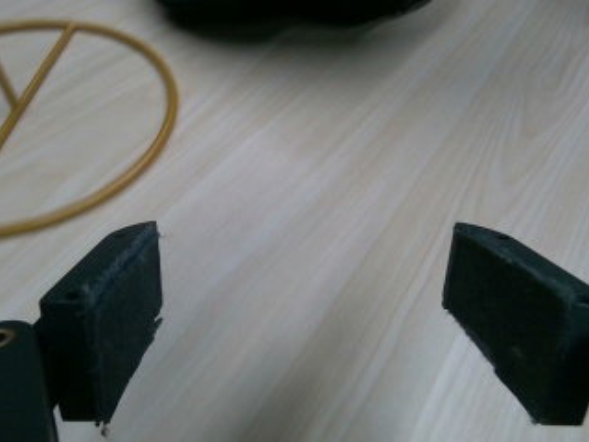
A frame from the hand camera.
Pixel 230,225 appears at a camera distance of 178 mm.
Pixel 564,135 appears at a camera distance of 240 mm.
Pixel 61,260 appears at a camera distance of 158 mm.
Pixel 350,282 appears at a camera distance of 169 mm.
